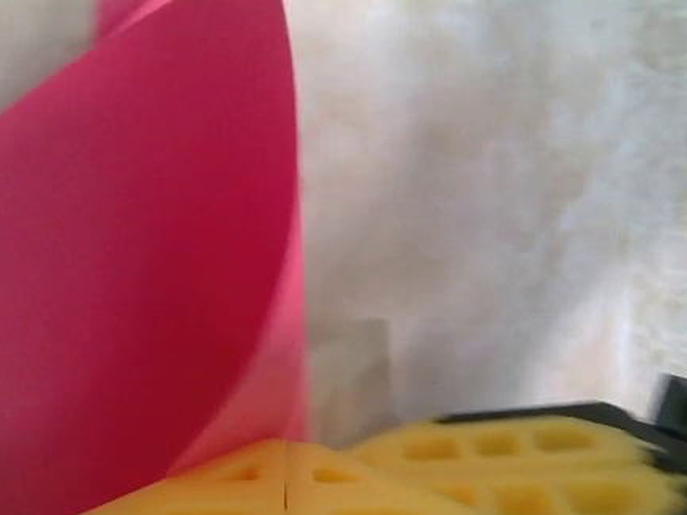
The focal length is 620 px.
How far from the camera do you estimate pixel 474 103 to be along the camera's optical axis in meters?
0.156

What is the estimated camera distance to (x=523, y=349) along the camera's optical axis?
188mm

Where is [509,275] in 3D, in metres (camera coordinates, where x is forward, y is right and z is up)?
(0.177, 0.046, -0.005)

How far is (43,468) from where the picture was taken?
0.076m

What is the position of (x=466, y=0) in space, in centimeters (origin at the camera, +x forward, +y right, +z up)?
(14.9, 2.9, 6.1)

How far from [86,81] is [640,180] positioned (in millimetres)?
234

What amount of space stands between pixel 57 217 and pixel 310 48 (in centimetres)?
5.8

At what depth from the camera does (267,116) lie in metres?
0.092

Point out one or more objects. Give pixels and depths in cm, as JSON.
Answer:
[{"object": "paper", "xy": [71, 335], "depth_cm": 7.7}]

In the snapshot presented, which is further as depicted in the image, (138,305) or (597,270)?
(597,270)

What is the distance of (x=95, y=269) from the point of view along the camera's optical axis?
0.256 feet

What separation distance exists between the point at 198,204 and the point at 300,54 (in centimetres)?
3.9

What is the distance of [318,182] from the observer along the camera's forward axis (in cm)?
11.6

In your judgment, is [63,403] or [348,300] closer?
[63,403]

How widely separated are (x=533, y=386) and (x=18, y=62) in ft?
0.554

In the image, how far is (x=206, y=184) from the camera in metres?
0.087

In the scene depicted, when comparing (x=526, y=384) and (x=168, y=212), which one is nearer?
(x=168, y=212)

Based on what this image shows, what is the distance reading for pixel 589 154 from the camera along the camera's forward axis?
0.703ft
